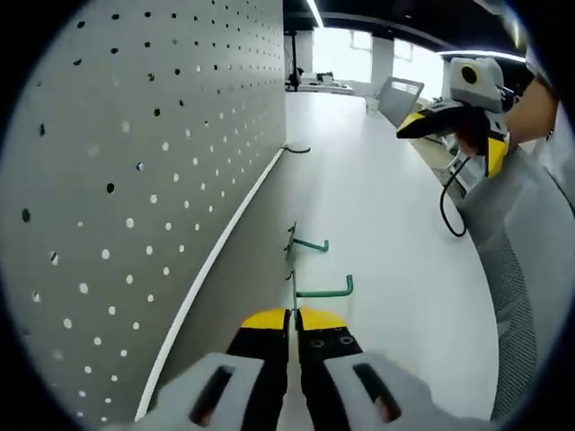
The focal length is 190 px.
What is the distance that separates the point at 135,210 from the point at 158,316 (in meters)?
0.085

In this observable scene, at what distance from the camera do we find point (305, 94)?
4.438 feet

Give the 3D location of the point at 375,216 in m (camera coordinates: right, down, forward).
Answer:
(0.115, -0.004, 0.235)

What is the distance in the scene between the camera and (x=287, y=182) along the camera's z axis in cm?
29.8

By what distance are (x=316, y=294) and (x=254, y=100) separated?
247mm

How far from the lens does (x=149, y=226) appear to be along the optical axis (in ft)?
0.337

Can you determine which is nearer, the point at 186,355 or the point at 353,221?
the point at 186,355

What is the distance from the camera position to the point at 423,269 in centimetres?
16.9

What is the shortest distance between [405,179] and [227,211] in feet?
1.038

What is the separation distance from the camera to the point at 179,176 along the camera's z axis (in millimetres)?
125

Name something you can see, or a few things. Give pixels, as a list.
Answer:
- black cable (441, 206)

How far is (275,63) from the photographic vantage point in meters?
0.247

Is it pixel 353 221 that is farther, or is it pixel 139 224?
pixel 353 221

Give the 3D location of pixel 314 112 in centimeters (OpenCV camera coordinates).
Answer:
(10.4, -45.5, 71.4)

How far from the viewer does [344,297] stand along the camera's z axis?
0.518ft

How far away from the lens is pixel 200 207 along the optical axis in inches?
6.30

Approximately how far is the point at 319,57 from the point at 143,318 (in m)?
5.666

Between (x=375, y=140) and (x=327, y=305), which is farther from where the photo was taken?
(x=375, y=140)
